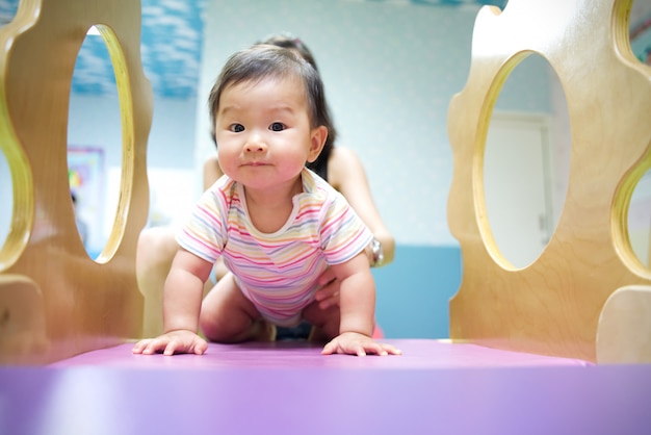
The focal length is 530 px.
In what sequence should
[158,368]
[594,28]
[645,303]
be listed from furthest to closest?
[594,28] → [645,303] → [158,368]

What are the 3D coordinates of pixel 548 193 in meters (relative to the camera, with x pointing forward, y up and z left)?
(3.33, 0.15, -1.41)

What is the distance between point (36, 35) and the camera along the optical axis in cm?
48

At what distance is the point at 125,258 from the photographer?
32.1 inches

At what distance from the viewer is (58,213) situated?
0.54m

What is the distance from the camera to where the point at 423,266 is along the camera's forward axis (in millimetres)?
2838

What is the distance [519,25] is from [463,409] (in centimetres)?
68

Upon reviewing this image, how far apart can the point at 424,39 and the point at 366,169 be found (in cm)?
90

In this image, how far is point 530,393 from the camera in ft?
1.18

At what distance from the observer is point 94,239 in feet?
15.9

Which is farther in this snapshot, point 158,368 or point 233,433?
point 158,368

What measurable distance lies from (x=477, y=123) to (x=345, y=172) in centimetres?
42

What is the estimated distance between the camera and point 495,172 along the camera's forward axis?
3297 millimetres

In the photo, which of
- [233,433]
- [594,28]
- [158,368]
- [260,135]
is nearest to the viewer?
[233,433]

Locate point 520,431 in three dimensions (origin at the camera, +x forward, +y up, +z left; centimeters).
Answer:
(30, -12, -11)

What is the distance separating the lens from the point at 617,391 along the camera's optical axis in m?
0.37

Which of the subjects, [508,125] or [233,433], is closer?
[233,433]

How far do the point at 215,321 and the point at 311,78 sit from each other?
1.58 ft

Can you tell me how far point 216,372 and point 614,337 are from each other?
41cm

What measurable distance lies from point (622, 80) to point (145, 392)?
21.6 inches

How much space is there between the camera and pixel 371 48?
3.15m

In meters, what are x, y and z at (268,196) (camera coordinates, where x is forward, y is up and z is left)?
(0.83, 0.03, 0.09)

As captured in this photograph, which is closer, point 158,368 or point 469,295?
point 158,368
